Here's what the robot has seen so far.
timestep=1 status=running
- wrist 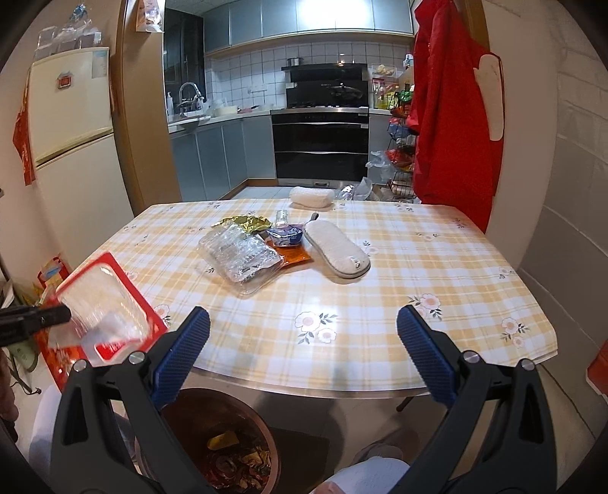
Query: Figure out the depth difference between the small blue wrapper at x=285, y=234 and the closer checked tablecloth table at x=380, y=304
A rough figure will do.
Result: 11 centimeters
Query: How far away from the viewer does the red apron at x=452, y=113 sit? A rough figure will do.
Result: 52 centimeters
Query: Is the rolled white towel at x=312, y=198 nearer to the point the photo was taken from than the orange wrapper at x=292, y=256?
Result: nope
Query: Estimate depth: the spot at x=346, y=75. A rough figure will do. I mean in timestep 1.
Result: 196 centimeters
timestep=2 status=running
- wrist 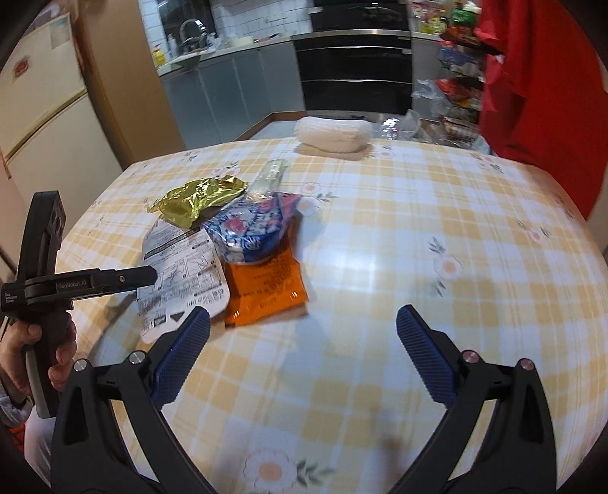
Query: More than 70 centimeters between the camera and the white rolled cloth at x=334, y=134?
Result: nope
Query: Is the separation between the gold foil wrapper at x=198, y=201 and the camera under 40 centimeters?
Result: yep
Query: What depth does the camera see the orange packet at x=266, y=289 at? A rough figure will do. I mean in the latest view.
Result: 20 centimeters
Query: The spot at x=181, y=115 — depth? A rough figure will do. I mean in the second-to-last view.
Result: 177 centimeters
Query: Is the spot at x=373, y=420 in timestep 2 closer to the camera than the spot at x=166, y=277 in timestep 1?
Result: yep
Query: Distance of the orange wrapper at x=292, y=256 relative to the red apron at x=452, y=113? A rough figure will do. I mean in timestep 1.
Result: 63 centimeters
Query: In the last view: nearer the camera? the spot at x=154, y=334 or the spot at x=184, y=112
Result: the spot at x=154, y=334
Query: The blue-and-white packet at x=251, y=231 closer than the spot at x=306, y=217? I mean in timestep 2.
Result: yep
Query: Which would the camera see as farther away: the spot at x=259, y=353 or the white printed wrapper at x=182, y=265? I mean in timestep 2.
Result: the white printed wrapper at x=182, y=265
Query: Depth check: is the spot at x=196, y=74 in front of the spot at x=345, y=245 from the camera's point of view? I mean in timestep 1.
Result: nope
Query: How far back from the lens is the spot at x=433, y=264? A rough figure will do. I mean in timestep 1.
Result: 44 centimeters
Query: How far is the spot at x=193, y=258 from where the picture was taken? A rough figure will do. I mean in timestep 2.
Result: 22 centimeters
